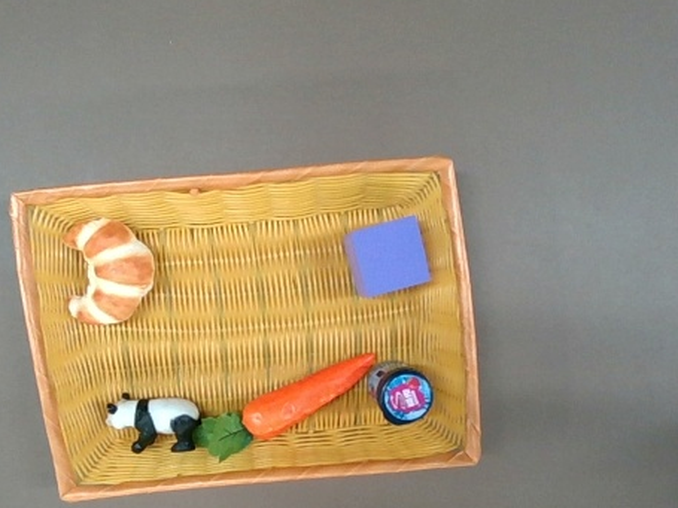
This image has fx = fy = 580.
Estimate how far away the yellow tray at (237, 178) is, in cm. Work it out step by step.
Real size ~ 39.9 cm
Edges: (32, 348), (473, 308)
Size in pixels = sqrt((473 - 32)**2 + (348 - 308)**2) = 443 px
Distance = focal length * real size / size in pixels = 580 * 39.9 / 443 = 52.2 cm
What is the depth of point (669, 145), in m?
0.577
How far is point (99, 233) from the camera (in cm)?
52.5
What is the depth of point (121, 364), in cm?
57.8
